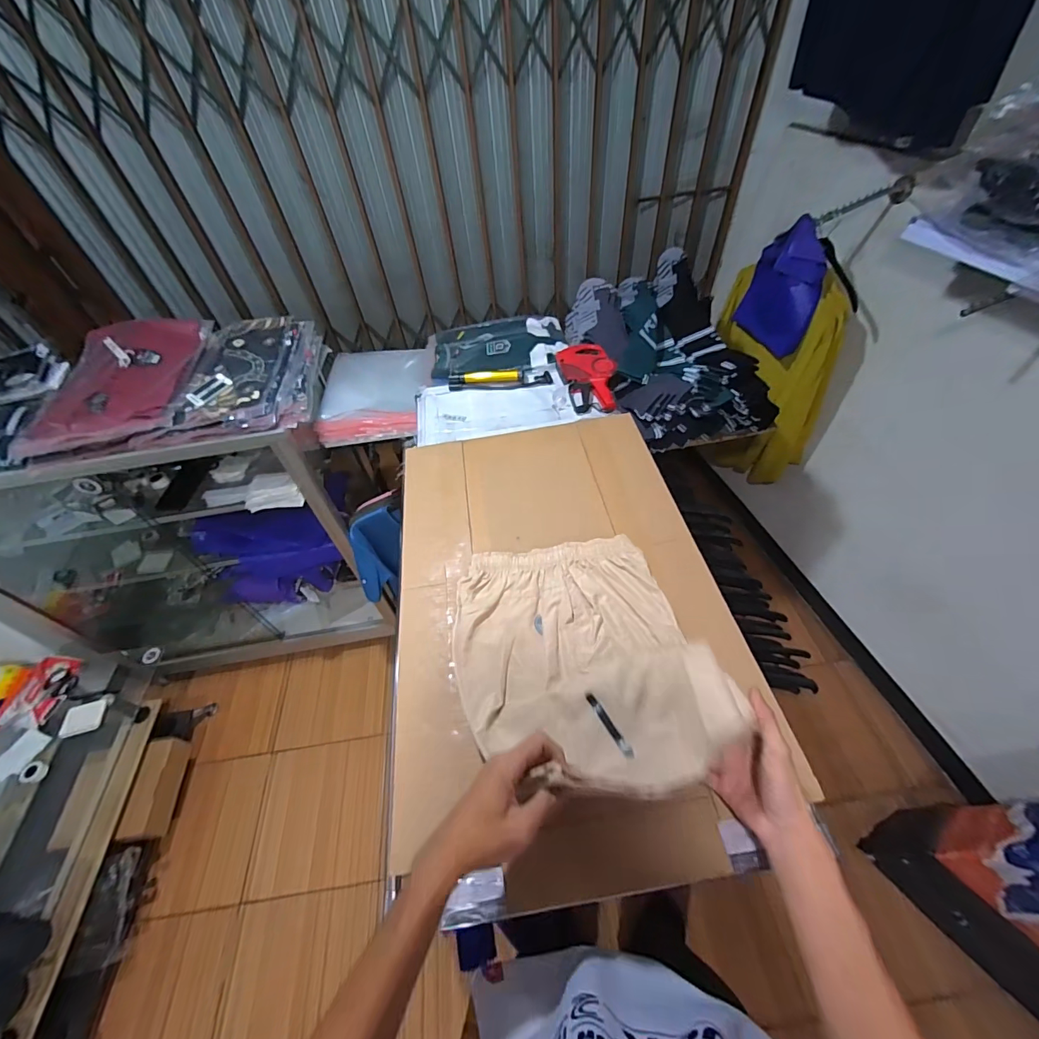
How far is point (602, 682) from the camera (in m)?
0.51
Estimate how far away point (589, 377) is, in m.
1.01
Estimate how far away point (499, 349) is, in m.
1.18
